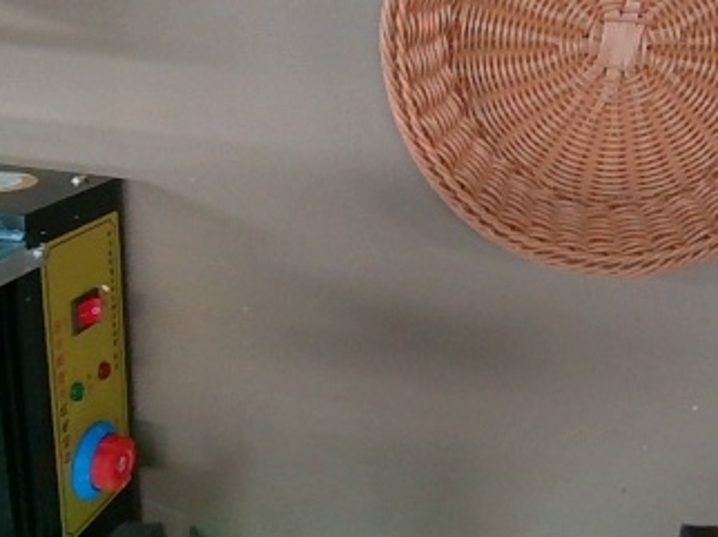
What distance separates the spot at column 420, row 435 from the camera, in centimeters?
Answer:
68.3 cm
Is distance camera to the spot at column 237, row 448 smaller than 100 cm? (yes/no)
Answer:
Yes
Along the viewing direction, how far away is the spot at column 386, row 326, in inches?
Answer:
26.0 in
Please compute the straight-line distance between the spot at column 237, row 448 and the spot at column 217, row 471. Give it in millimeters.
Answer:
30 mm
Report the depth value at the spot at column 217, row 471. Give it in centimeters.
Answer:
74.2 cm
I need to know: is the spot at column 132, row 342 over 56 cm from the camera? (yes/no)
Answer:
Yes
